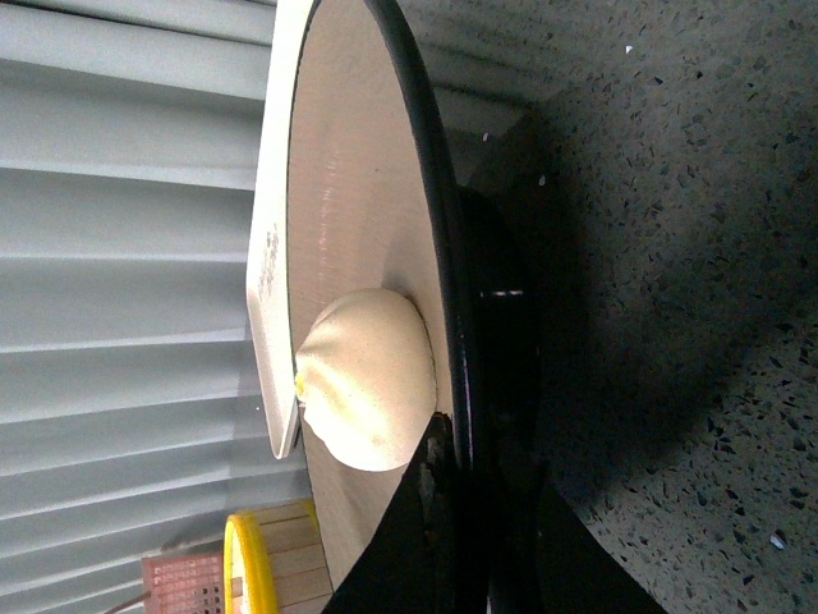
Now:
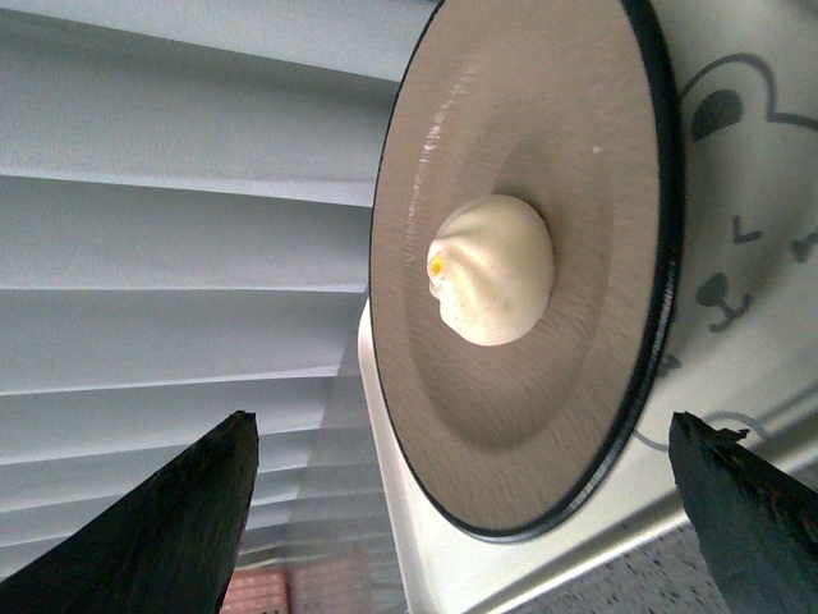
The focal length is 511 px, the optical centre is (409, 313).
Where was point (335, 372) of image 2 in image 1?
[241, 336]
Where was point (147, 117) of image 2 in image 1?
[75, 122]
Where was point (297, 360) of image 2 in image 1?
[206, 322]
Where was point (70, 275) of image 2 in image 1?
[20, 243]
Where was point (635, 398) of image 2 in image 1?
moved
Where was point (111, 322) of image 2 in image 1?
[52, 292]
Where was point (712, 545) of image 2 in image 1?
on the gripper
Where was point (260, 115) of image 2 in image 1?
[155, 122]
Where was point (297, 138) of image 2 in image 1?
[182, 137]
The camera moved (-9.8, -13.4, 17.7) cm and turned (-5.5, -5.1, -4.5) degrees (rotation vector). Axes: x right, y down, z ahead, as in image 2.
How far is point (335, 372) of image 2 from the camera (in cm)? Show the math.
Match in image 1: (241, 336)
Lens distortion: small
Without the rotation = (241, 336) rotated by (5.5, 5.1, 4.5) degrees = (291, 276)
Parallax in y = 276 - 372 = -96 px
Pixels from centre = 276 - 313 = -37 px
Depth = (focal length * move down - pixels from centre * move ahead) / parallax = (511 * (-13.4) - (-37) * 17.7) / (-96) = (-6847.4 - (-654.9)) / (-96) = -6192.5 / (-96) = 64.5 cm
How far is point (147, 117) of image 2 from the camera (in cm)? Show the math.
Match in image 1: (75, 122)
Lens distortion: small
Without the rotation = (75, 122) rotated by (5.5, 5.1, 4.5) degrees = (141, 51)
Parallax in y = 51 - 117 = -66 px
Pixels from centre = 51 - 313 = -262 px
Depth = (focal length * move down - pixels from centre * move ahead) / parallax = (511 * (-13.4) - (-262) * 17.7) / (-66) = (-6847.4 - (-4637.4)) / (-66) = -2210 / (-66) = 33.5 cm
